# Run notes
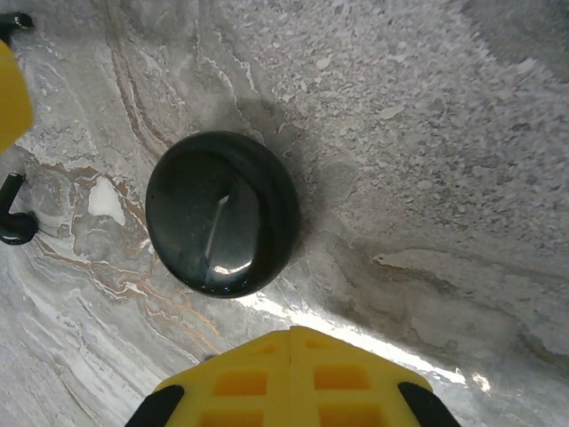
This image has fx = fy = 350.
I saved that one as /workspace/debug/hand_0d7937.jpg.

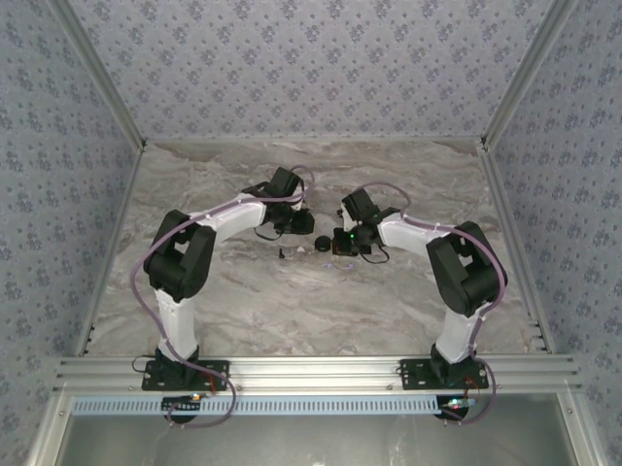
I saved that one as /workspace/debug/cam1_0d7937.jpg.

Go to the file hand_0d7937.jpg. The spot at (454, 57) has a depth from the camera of 81 mm.
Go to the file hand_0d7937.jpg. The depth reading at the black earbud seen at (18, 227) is 159 mm.
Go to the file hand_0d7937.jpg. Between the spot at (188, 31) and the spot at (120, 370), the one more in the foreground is the spot at (188, 31).
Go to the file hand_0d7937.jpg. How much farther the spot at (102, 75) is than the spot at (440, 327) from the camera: 36 mm.
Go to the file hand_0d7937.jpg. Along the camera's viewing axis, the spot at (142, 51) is 119 mm out.
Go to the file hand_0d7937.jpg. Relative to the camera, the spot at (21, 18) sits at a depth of 137 mm.
